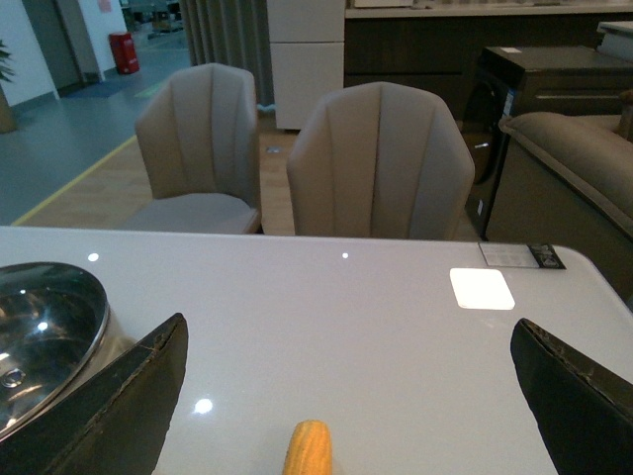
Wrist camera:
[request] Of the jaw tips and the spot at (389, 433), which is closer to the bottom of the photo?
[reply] the spot at (389, 433)
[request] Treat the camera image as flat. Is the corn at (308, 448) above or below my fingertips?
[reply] below
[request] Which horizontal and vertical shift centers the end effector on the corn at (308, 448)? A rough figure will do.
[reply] left by 0.02 meters, down by 0.28 meters
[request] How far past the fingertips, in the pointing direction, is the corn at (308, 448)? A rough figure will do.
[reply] roughly 0.14 meters
